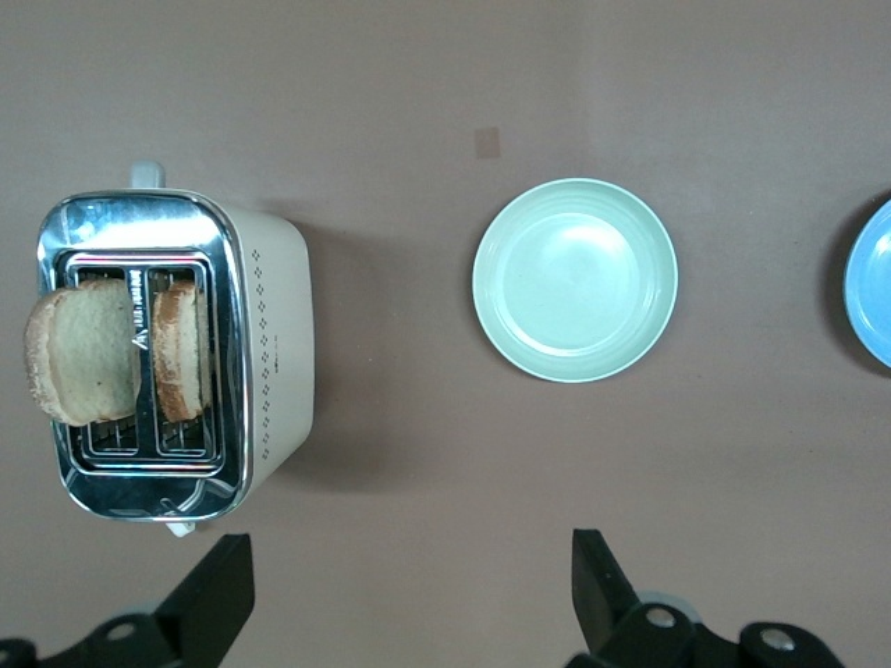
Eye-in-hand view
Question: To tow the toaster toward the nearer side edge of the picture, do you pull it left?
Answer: yes

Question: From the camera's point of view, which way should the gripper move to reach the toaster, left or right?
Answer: left

